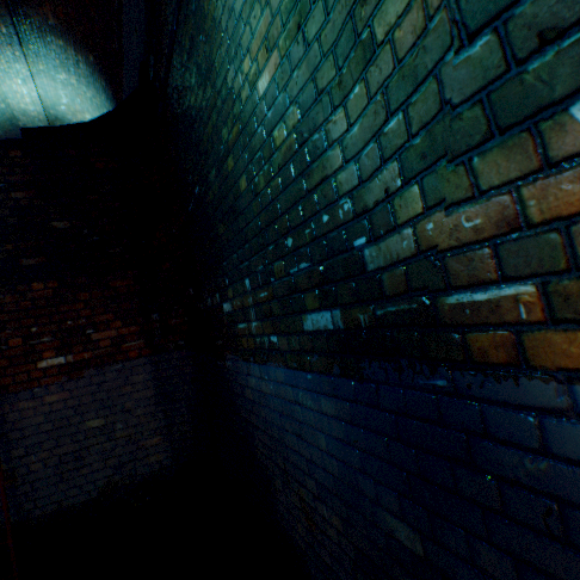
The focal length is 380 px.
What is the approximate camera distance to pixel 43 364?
3.96 metres

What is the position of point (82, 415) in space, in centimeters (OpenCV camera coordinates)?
(-227, 138, 405)

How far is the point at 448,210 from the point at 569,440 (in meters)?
0.53

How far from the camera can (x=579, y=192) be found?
2.17 ft

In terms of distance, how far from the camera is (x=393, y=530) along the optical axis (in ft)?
4.57

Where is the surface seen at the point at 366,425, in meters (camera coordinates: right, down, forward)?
(0.29, 0.51, 1.44)

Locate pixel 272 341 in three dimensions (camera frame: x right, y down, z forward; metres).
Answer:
(-0.10, 0.30, 2.19)

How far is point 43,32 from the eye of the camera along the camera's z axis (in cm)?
837

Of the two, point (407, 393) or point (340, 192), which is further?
point (340, 192)

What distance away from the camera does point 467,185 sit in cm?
84

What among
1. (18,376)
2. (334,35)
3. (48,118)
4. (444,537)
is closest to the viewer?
(444,537)

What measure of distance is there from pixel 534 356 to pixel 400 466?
0.68m

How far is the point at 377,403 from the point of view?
1.35m

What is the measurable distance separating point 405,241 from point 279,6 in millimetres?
1144

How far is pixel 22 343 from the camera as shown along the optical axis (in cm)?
390

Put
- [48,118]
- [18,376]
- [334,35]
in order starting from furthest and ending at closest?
[48,118] > [18,376] > [334,35]

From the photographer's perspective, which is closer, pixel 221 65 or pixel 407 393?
pixel 407 393

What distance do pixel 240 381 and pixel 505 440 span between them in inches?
89.0

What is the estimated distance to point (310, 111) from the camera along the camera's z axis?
144 cm

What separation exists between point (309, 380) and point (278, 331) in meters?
0.36

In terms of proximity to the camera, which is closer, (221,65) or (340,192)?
(340,192)

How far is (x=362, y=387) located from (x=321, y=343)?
0.30 meters

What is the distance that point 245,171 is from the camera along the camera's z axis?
2.15 m
